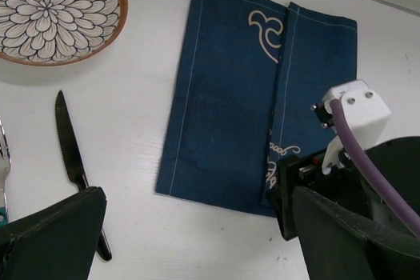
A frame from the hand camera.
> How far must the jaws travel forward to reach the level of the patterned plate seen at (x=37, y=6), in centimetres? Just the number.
32.7
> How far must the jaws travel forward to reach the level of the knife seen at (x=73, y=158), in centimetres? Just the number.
15.3
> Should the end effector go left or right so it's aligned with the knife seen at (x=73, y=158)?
left
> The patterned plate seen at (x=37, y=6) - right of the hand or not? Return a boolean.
false
